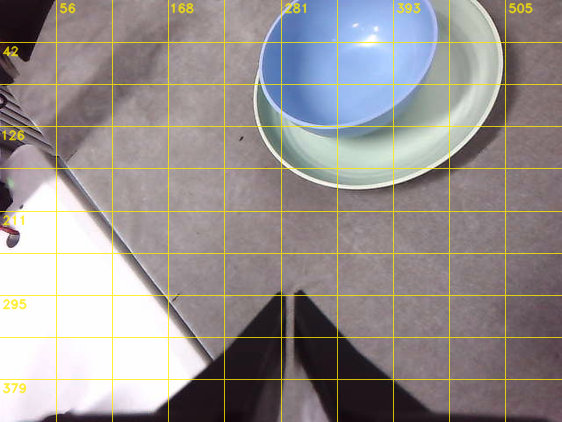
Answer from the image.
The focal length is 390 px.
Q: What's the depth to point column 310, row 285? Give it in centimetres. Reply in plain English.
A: The depth is 31.5 centimeters.
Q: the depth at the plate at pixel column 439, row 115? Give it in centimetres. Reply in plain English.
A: Roughly 31.6 centimeters.
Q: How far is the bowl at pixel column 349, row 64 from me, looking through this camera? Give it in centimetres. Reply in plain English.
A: I'd estimate 35.2 centimeters.
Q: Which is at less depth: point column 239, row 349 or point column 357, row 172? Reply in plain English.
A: point column 239, row 349
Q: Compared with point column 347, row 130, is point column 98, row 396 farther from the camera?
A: Yes.
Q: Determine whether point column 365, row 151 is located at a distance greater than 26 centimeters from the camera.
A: Yes.
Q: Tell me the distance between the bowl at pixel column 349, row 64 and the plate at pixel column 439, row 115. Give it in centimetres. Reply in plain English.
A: About 9.3 centimeters, straight-line.
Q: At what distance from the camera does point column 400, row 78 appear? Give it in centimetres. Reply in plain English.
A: Close to 32.7 centimeters.
